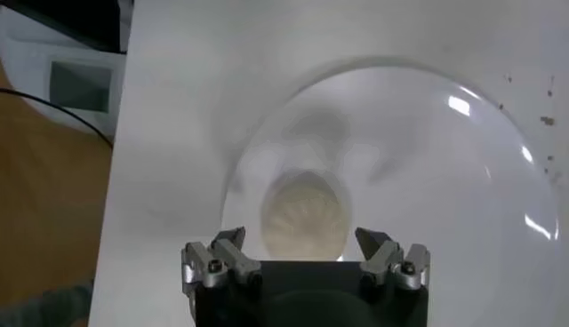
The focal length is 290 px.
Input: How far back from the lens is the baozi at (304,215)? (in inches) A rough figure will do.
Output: Looks like 11 in.
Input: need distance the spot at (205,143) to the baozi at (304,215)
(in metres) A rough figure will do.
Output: It's about 0.12 m.
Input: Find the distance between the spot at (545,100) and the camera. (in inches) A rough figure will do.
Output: 12 in from the camera.
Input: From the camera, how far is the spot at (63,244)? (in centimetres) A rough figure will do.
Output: Roughly 103 cm from the viewpoint.
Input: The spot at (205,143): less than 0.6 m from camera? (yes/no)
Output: yes
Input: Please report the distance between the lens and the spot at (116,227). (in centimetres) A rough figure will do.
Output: Roughly 29 cm from the viewpoint.
